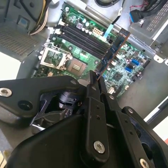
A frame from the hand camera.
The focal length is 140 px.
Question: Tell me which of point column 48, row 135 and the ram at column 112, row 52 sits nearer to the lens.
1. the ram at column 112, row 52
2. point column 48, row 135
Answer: 2. point column 48, row 135

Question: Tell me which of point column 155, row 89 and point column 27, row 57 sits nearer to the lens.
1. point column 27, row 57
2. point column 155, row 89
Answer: 1. point column 27, row 57

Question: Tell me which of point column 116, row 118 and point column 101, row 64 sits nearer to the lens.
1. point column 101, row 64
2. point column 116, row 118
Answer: 2. point column 116, row 118

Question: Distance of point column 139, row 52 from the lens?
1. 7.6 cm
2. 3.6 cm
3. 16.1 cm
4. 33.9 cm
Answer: 4. 33.9 cm

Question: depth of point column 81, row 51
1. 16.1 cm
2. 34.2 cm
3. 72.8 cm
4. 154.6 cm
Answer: 2. 34.2 cm

